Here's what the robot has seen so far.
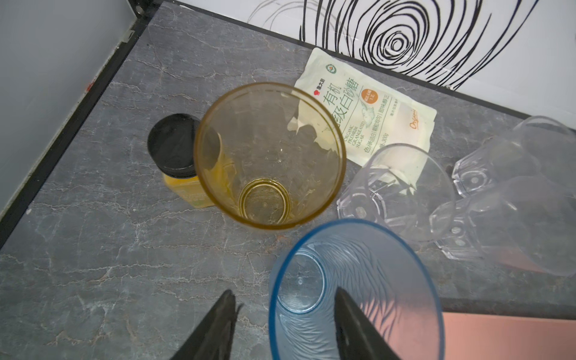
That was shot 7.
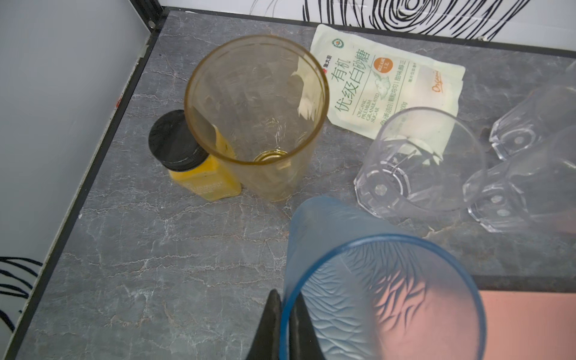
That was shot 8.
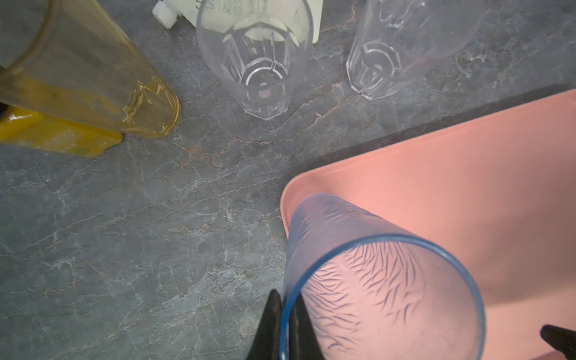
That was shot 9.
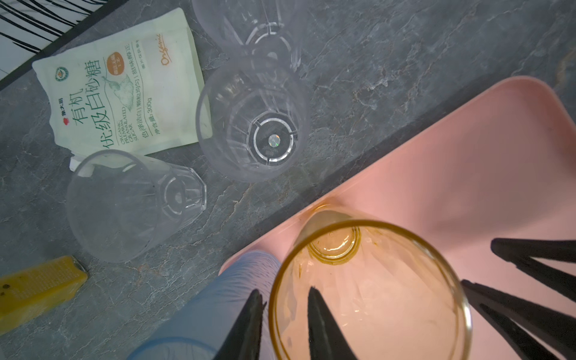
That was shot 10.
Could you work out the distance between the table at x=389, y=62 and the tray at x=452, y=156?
About 112 millimetres
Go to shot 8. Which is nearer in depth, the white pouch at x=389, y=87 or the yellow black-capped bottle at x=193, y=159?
The yellow black-capped bottle
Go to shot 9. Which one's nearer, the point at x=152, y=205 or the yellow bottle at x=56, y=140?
The yellow bottle at x=56, y=140
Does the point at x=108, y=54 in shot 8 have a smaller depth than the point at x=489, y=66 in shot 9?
No
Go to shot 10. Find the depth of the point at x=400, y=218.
About 214 millimetres
